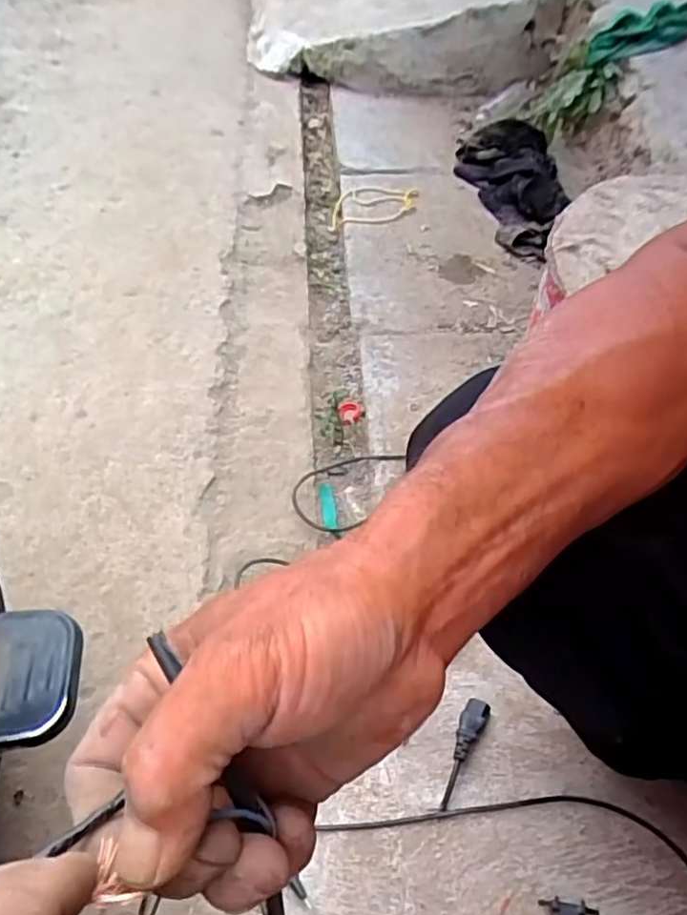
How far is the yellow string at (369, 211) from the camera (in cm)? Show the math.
Opposite edges: (333, 209), (417, 199)
True size ≈ 18.1 cm
Apparent size = √((417 − 333)² + (209 − 199)²) = 85 px
Focal length ≈ 640 px
Distance = focal length × true size ÷ apparent size = 640 × 18.1 ÷ 85 = 136.3 cm
